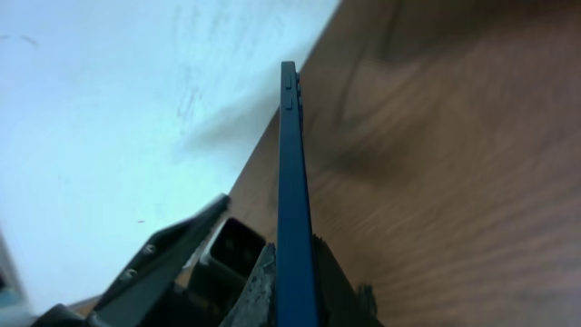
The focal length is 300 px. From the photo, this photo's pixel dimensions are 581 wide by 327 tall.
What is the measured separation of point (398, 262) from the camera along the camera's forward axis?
32.3cm

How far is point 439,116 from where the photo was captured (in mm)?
275

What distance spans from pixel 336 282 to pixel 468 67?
0.259m

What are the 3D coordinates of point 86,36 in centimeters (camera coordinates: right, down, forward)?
(-17.4, -10.9, 25.3)

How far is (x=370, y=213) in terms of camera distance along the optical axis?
1.136 feet

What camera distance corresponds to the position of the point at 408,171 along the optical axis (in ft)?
1.000

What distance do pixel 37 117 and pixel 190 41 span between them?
0.556ft

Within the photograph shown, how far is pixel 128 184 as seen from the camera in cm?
43.7

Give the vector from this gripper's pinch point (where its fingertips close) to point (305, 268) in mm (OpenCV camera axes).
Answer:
(5, -9, -23)

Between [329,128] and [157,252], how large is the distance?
10.65 inches

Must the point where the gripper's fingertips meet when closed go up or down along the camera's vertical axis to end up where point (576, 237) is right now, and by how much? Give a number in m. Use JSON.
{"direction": "down", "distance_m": 0.019}

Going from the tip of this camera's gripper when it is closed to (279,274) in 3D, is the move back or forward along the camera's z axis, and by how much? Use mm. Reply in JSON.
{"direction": "back", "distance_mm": 23}

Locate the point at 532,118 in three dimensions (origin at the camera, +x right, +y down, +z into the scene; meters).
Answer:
(0.187, -0.033, 0.223)

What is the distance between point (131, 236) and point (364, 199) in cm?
46.0

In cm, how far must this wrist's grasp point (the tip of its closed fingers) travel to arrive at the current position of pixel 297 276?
2.6

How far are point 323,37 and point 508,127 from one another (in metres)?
0.234

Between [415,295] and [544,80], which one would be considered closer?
[544,80]

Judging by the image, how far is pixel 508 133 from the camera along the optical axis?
0.235 metres

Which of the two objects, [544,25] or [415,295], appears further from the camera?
[415,295]

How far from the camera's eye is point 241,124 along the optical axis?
0.446m

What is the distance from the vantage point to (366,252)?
356mm

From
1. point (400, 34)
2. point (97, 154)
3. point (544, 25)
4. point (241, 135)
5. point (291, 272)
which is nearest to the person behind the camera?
point (291, 272)

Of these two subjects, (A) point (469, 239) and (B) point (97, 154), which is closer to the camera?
(A) point (469, 239)

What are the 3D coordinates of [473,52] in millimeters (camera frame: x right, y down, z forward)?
(159, -94, 249)

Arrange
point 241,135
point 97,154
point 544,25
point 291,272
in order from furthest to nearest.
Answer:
point 241,135 → point 97,154 → point 544,25 → point 291,272

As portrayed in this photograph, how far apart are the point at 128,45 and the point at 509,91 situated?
0.334m

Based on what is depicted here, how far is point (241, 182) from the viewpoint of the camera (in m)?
0.568
